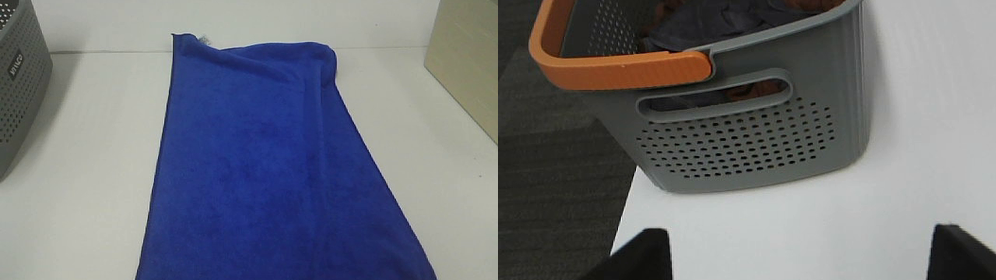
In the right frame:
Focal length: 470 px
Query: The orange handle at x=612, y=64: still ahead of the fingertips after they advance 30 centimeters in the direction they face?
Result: nope
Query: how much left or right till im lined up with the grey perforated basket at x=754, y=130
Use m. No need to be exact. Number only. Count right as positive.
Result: -0.03
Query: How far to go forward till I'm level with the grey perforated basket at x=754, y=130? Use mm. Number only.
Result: 271
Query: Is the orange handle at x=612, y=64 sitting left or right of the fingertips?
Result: left
